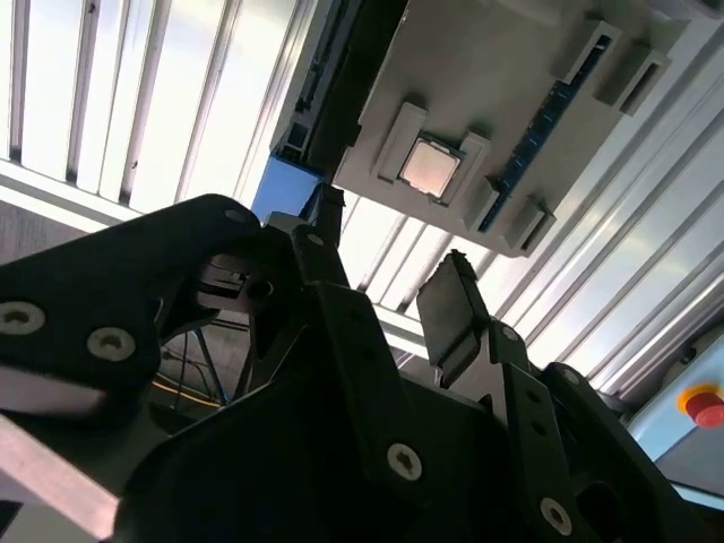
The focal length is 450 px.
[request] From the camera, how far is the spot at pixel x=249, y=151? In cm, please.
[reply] 32.1 centimeters.
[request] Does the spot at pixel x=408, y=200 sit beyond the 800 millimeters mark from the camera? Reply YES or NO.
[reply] NO.
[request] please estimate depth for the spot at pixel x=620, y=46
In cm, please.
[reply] 26.7 centimeters.
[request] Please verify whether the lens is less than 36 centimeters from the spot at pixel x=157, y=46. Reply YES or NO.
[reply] YES.
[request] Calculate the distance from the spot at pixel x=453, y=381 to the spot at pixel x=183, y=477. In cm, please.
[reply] 8.1 centimeters.
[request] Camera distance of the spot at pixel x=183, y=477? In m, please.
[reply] 0.056 meters.
